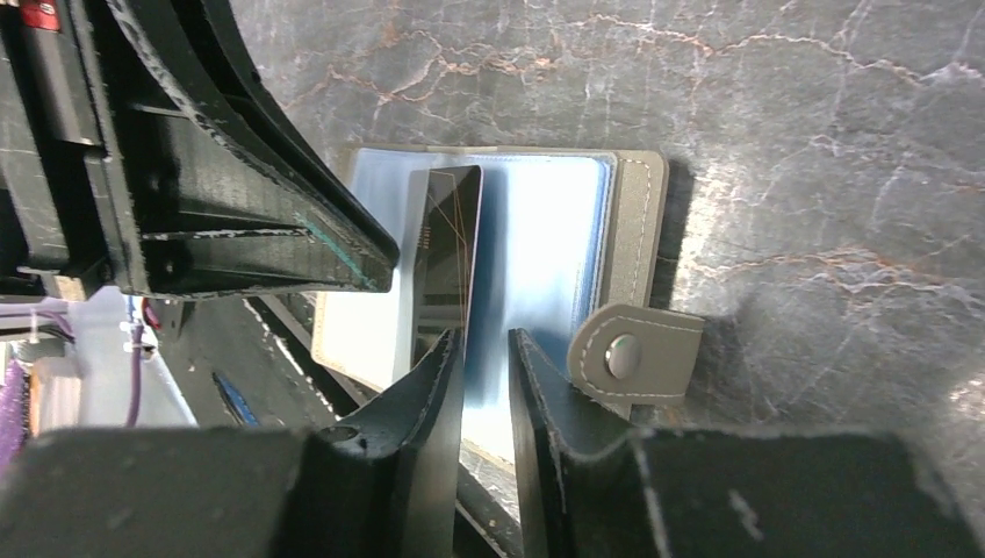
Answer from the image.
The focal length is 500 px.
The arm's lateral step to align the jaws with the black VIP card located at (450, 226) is 12 mm to the left.
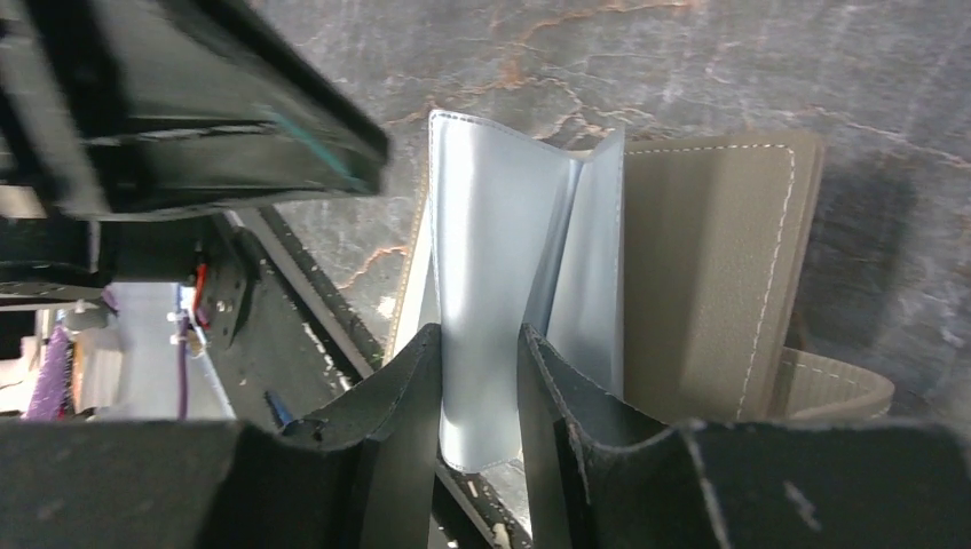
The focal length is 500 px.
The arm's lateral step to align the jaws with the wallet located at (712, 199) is 50 mm to the right.
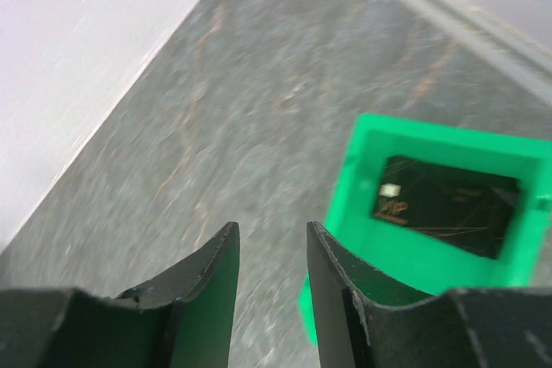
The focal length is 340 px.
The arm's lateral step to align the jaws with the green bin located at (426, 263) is 120 mm to the right.
